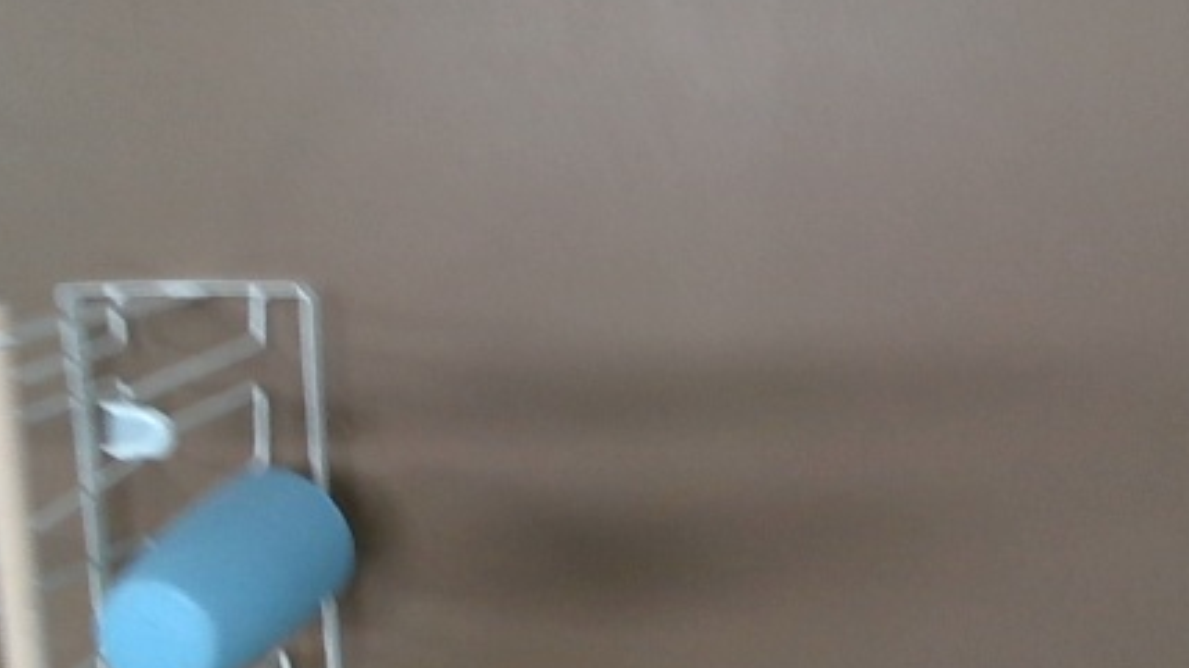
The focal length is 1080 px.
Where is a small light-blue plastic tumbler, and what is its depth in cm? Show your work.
Pixel: (242, 569)
Edges: (173, 524), (272, 648)
Size in the image = sqrt((272 - 173)^2 + (648 - 524)^2) = 159 px
True size: about 6.9 cm
Distance from the camera = focal length * true size / size in the image = 1080 * 6.9 / 159 = 46.9 cm
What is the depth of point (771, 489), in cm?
56.7
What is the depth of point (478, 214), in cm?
54.6
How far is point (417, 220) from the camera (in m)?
0.55
